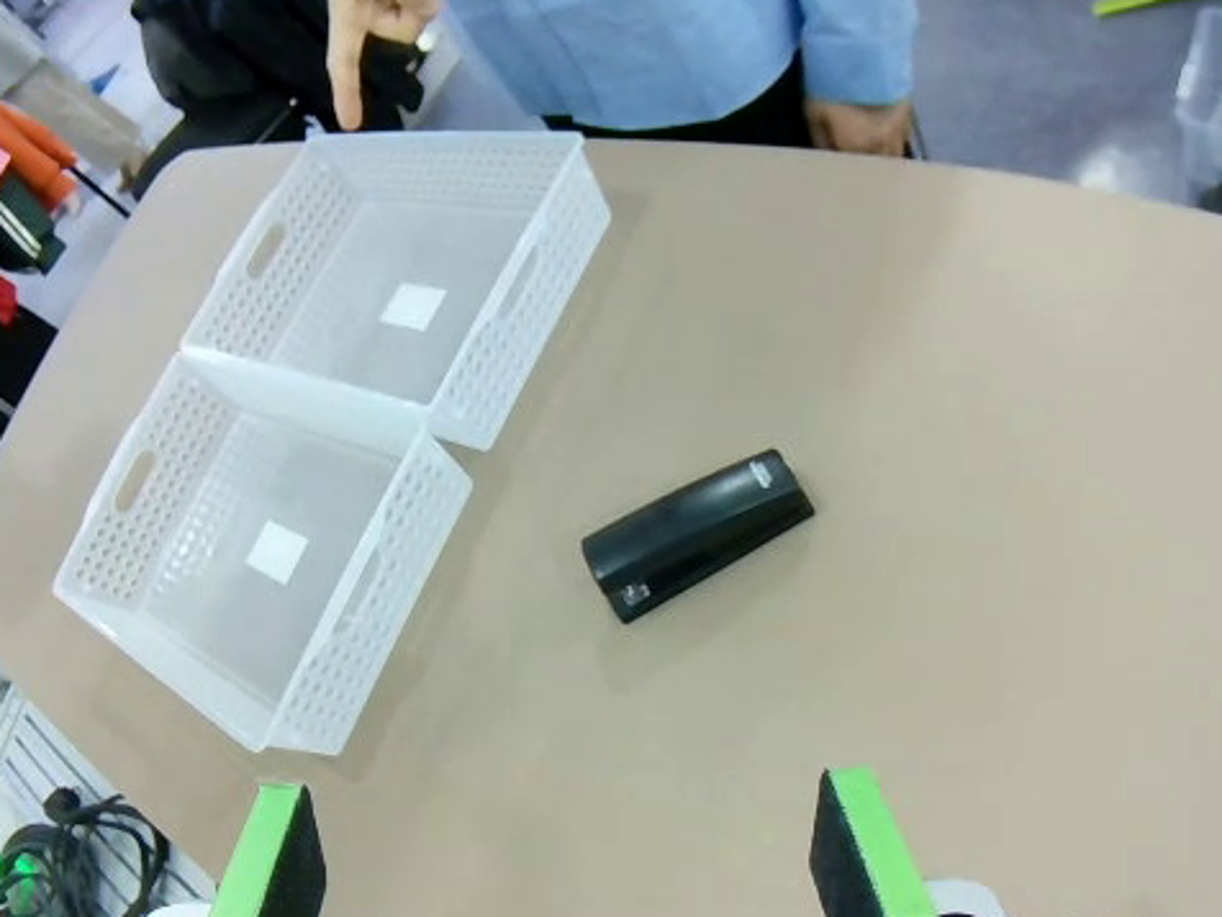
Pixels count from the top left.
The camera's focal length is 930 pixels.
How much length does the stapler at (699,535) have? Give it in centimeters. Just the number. 11.0
